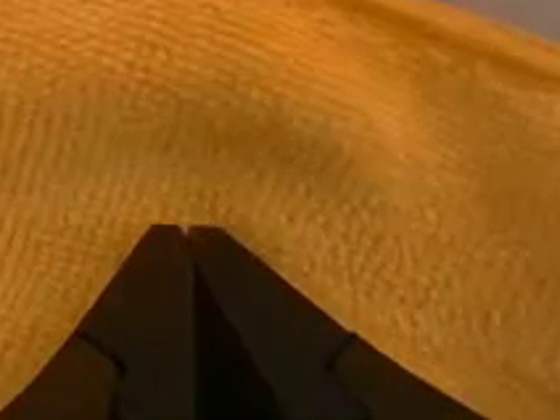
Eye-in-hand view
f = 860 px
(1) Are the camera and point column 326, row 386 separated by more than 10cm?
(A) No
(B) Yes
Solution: A
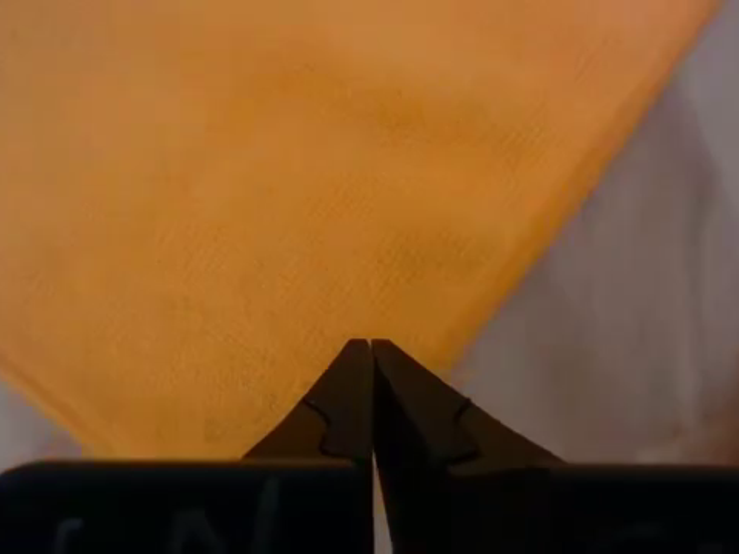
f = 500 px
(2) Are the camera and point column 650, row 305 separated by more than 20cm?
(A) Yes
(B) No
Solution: B
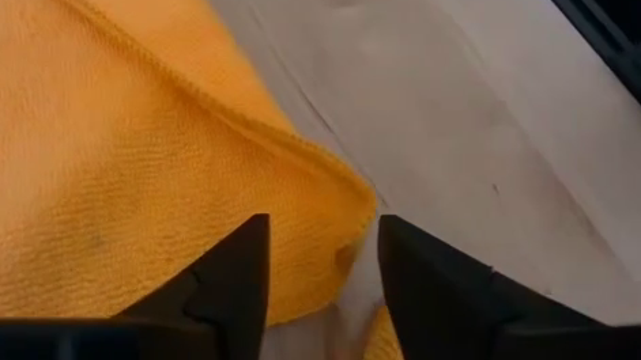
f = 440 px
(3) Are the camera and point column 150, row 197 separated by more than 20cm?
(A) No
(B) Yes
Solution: A
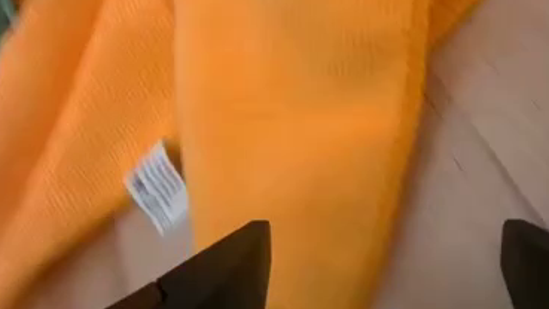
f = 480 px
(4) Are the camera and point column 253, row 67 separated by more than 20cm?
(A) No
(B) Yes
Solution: A
